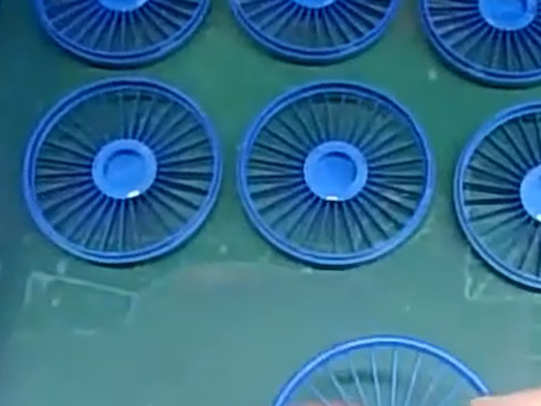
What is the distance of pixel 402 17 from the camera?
0.429 meters

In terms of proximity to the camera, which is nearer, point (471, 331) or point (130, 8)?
point (471, 331)

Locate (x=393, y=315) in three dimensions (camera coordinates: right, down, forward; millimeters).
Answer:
(55, 50, 385)

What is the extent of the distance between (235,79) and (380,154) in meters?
0.082

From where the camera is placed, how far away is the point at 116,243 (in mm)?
396

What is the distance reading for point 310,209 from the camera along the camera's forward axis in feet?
1.287

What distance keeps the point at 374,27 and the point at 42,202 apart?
18.1 centimetres

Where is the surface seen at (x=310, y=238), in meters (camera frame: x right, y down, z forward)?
(0.018, 0.016, 0.389)

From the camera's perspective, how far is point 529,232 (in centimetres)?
38.5

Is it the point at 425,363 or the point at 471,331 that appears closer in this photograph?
the point at 425,363

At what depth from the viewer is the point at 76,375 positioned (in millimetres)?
376

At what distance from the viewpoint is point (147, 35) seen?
432 millimetres

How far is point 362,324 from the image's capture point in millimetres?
385

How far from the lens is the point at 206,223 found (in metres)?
0.397

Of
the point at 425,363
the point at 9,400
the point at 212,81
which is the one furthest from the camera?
the point at 212,81

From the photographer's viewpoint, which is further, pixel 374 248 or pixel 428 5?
pixel 428 5

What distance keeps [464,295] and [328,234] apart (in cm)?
6.7

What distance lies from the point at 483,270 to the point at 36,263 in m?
0.201

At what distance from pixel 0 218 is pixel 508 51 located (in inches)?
10.06

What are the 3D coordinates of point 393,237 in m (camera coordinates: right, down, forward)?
(0.055, 0.015, 0.385)

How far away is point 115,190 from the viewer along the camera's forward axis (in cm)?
40.0

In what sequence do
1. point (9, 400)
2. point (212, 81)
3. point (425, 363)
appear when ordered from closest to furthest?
point (425, 363), point (9, 400), point (212, 81)

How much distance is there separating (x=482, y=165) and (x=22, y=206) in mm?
212
